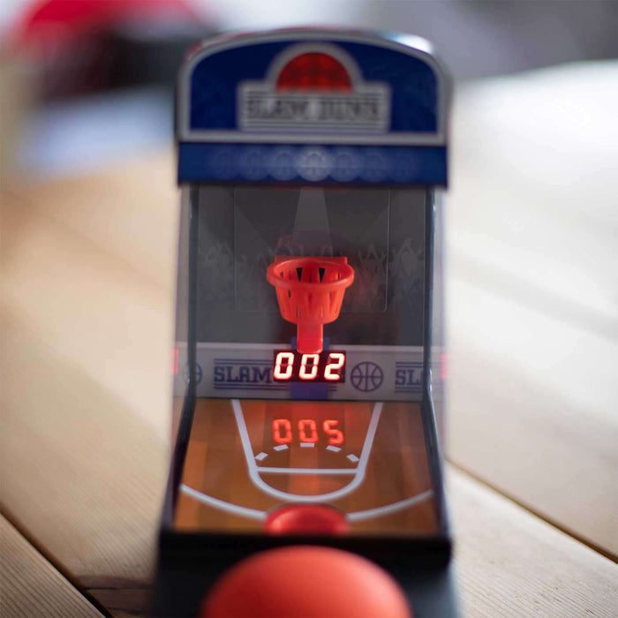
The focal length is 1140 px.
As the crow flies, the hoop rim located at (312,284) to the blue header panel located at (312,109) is 0.057 m.
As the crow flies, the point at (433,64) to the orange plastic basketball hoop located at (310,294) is 0.082 m.
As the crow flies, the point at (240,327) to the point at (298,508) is 0.072 m.
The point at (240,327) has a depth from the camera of 0.385 m.
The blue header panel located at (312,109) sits 0.344 m from the camera.
